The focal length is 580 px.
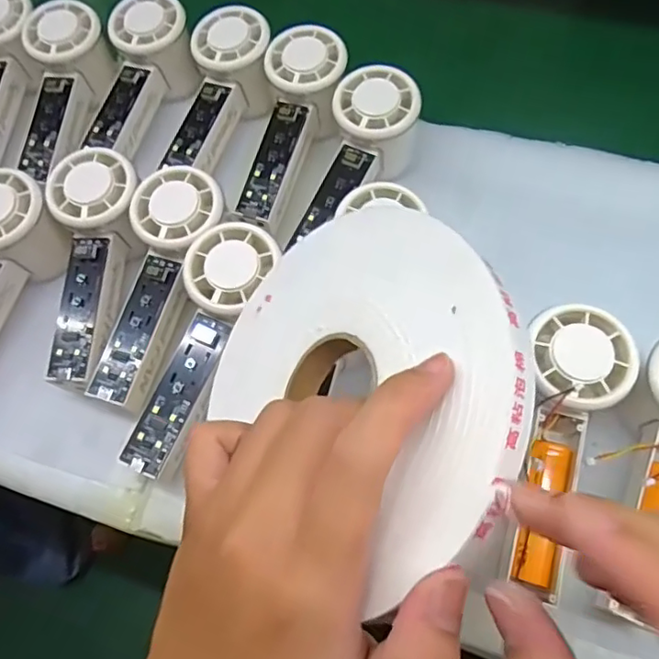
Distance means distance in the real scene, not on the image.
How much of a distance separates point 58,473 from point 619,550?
1.059 feet

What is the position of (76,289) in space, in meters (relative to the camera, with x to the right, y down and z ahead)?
(-0.156, -0.025, 0.358)

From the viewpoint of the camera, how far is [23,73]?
471 mm

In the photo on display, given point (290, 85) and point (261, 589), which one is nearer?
point (261, 589)

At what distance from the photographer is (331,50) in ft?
1.329

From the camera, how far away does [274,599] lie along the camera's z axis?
16.1cm

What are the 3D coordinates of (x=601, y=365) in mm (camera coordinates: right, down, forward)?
(138, 18, 296)

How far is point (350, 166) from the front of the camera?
0.384 metres

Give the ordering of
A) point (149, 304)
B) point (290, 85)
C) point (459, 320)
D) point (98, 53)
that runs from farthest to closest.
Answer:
point (98, 53), point (290, 85), point (149, 304), point (459, 320)

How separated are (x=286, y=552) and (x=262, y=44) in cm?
36.7

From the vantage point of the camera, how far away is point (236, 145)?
453mm

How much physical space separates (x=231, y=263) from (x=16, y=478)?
7.33 inches

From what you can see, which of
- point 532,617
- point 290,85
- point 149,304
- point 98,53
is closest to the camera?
point 532,617

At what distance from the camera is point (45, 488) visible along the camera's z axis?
1.140ft

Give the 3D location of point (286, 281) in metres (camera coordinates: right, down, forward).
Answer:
(-0.018, -0.021, 0.251)

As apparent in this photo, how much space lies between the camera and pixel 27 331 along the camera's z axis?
1.284 feet

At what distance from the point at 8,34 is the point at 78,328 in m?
0.260

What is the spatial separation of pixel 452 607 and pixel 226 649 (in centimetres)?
6.6

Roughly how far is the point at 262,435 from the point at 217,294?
0.149m

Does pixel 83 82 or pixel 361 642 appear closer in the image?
pixel 361 642

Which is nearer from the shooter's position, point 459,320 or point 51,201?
point 459,320

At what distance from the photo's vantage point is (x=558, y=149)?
0.435 metres

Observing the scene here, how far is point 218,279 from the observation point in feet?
1.089
